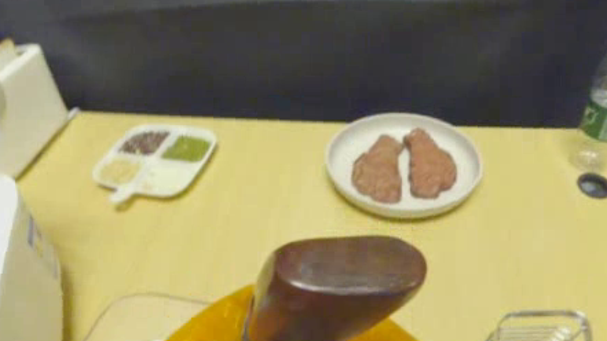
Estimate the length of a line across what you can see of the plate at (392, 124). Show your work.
Real span ≈ 20.4 cm
Edge pixels: (326, 165), (481, 165)
Span in pixels = 481 - 326 = 155 px
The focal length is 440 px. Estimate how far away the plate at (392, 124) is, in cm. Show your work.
Distance from the camera = focal length * real span / span in pixels = 440 * 20.4 / 155 = 57.9 cm
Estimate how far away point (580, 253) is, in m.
0.383
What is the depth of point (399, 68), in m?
0.717
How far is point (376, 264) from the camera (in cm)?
7.4
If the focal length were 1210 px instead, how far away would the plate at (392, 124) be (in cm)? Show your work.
Distance from the camera = focal length * real span / span in pixels = 1210 * 20.4 / 155 = 159.3 cm
